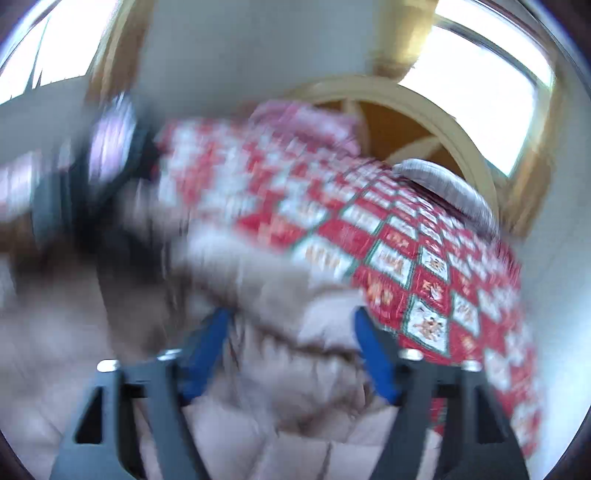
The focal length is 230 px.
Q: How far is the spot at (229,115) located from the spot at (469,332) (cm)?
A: 187.9 cm
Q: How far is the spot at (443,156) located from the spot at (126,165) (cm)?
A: 129.2 cm
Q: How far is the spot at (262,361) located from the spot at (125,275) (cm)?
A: 12.3 cm
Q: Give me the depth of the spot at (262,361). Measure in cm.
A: 13.6 cm
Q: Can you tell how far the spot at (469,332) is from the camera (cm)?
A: 24.8 cm
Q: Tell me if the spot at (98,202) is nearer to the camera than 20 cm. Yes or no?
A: yes
